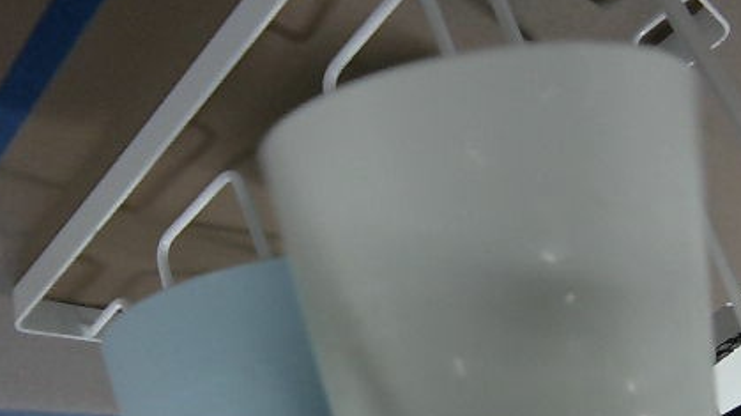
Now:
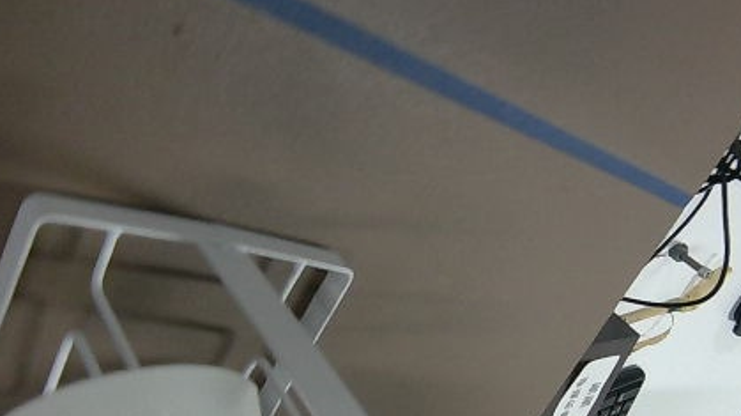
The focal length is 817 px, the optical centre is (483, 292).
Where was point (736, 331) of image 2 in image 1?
out of view
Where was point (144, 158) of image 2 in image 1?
out of view
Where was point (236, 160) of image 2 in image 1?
out of view
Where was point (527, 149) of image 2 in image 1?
out of view
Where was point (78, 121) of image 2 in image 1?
out of view
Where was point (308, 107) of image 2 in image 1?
out of view
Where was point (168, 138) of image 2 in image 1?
out of view
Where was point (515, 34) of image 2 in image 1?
out of view
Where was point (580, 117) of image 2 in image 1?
out of view
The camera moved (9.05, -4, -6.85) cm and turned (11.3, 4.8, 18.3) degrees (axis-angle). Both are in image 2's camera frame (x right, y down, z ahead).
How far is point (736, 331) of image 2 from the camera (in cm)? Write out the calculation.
In image 1: out of view, so can't triangulate
Depth ≈ 95.5 cm
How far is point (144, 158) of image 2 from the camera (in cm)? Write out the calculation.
In image 1: out of view, so can't triangulate
Depth ≈ 27.8 cm
